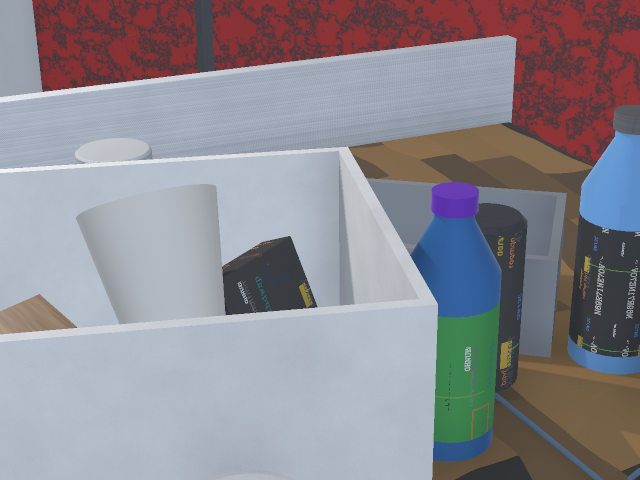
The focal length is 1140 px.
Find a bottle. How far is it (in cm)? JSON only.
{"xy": [461, 321], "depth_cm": 72.0}
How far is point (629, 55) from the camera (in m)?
3.482
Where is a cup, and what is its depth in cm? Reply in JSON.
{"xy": [158, 253], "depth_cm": 66.7}
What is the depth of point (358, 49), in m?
3.889
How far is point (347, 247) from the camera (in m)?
0.823
